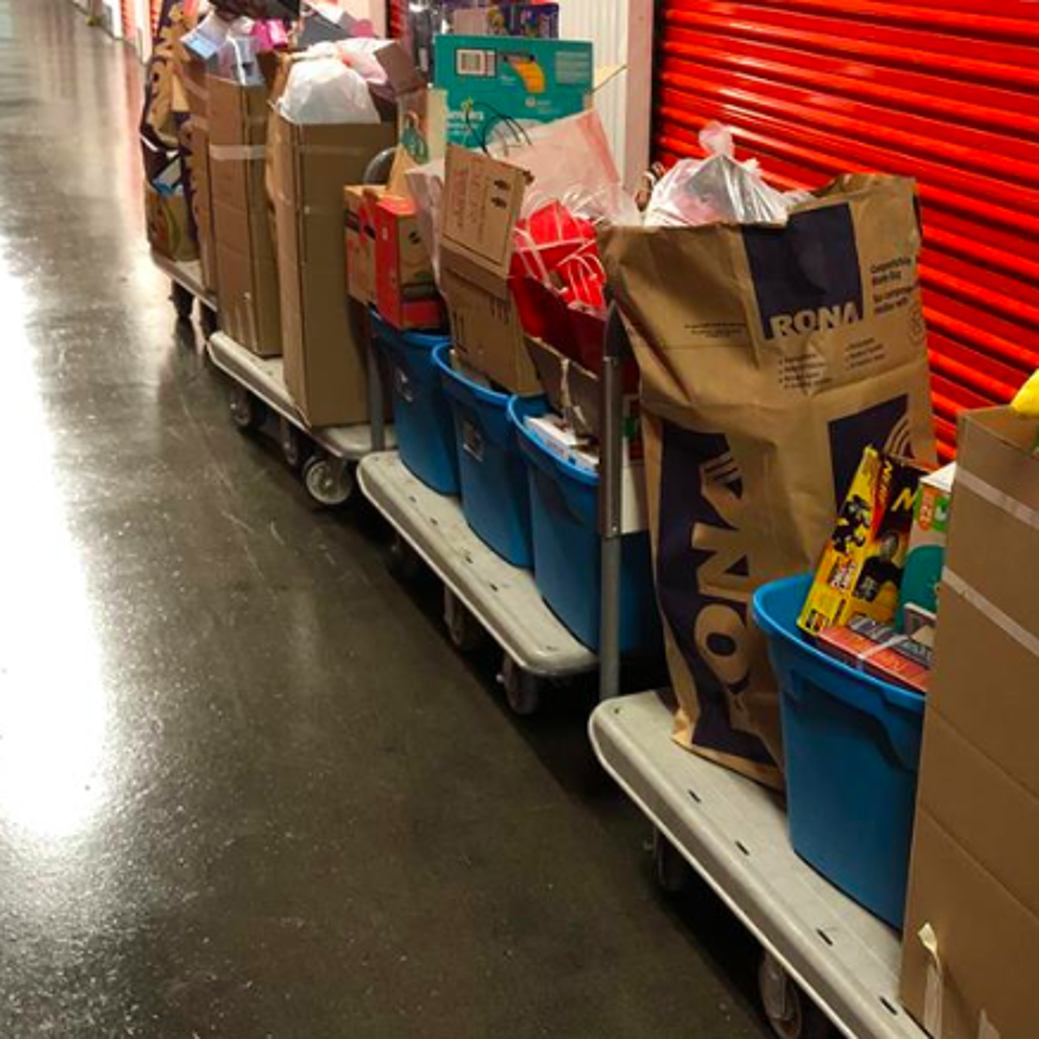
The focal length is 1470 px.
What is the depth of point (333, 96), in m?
3.84
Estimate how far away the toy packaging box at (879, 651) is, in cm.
198.9
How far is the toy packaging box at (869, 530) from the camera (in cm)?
210.0
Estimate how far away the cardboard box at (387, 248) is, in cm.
346.9
